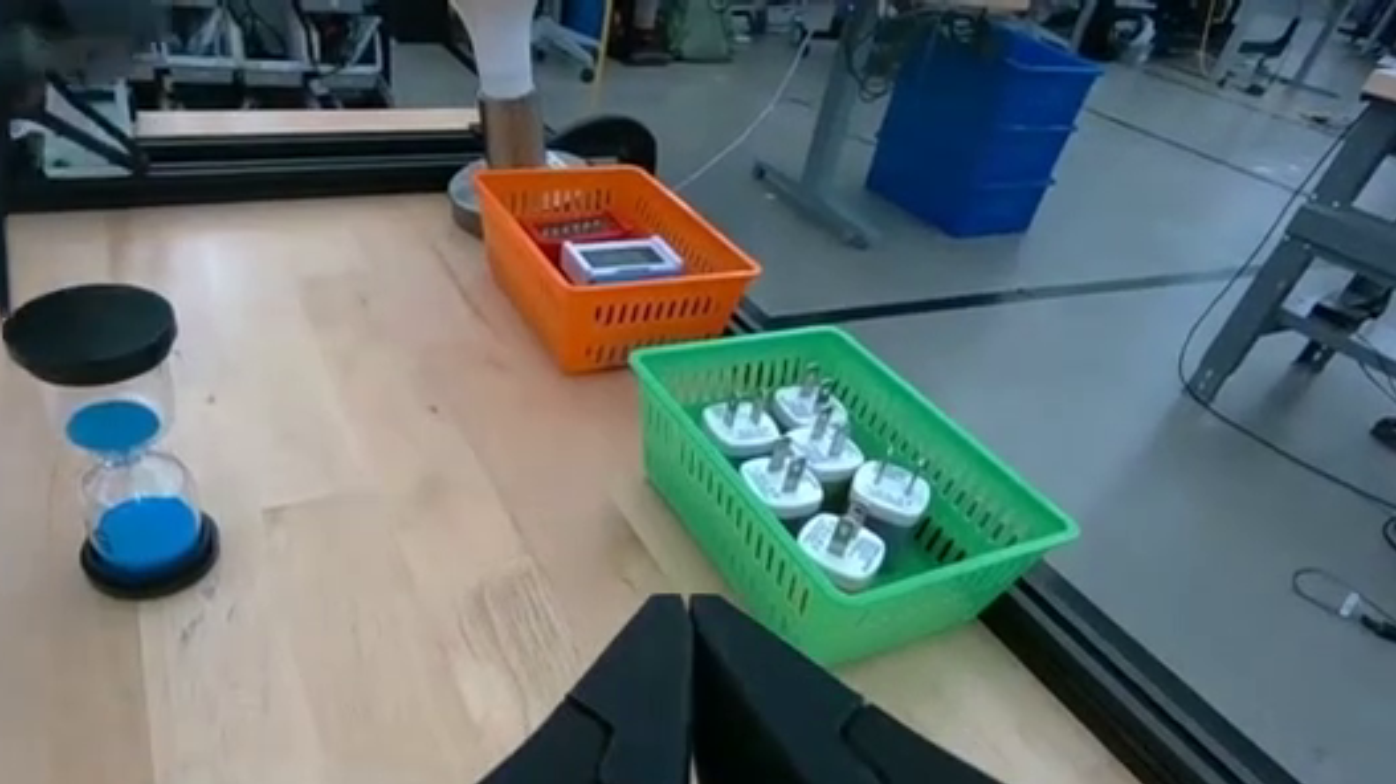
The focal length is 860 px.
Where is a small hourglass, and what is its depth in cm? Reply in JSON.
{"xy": [86, 335], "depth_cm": 25.3}
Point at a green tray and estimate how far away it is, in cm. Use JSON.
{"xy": [976, 531], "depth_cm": 34.3}
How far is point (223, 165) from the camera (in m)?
0.570
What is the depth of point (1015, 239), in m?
3.118
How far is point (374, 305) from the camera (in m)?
0.483
